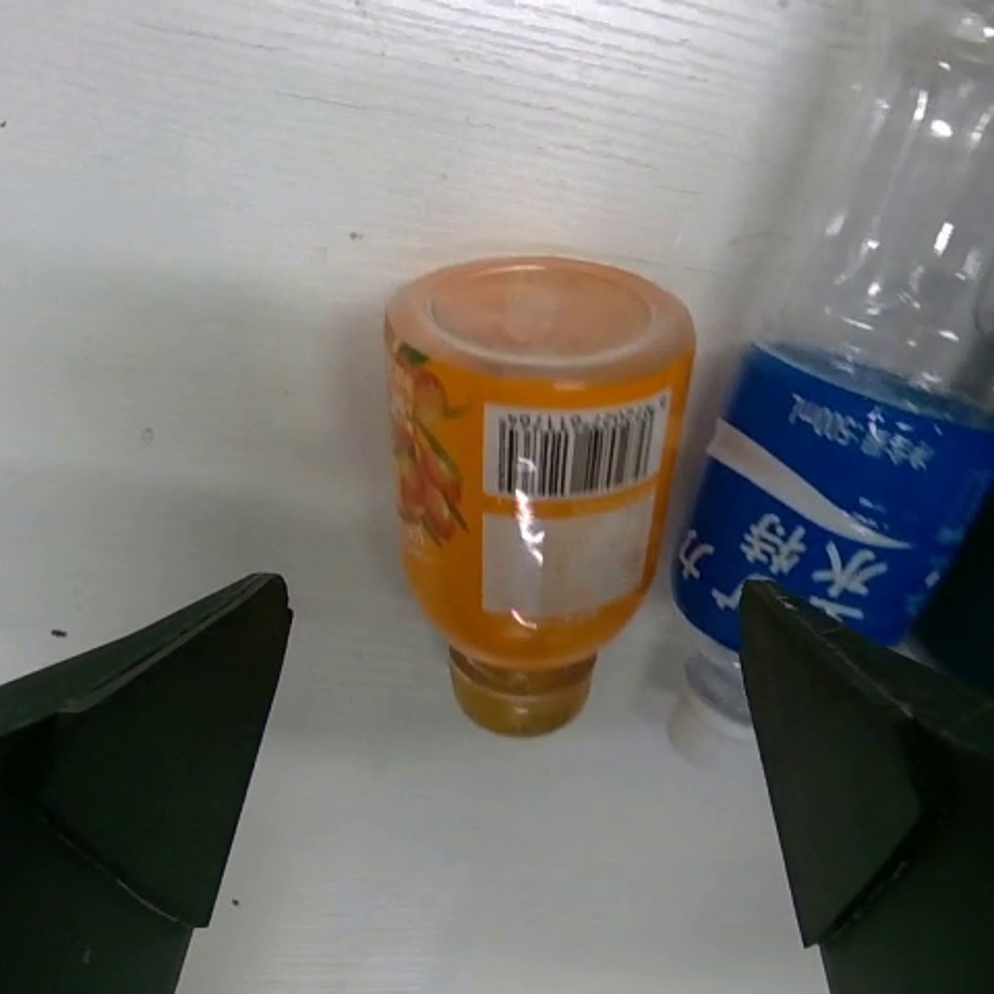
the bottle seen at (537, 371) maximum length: 4.8 in.
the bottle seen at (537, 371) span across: 2.2 in.
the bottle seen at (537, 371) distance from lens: 5.7 in.
